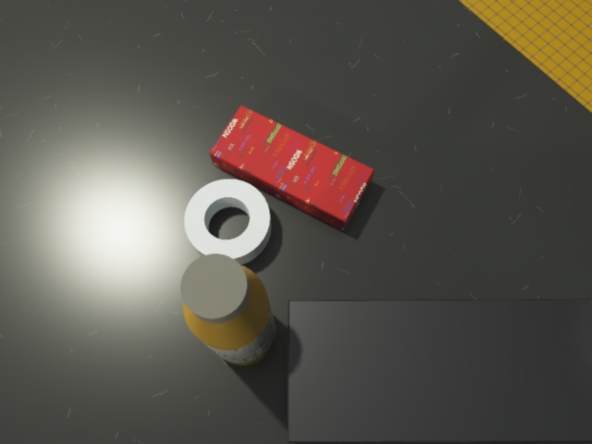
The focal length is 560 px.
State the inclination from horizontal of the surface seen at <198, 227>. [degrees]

0 degrees

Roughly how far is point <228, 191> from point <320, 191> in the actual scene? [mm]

65 mm

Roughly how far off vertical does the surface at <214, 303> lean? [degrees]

90 degrees

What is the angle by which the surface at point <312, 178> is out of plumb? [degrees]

90 degrees

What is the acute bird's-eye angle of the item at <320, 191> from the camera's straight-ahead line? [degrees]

59 degrees

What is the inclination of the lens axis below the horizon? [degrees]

70 degrees

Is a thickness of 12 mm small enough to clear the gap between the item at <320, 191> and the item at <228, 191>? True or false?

false

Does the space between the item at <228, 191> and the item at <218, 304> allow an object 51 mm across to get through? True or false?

false

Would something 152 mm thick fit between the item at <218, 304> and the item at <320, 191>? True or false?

false

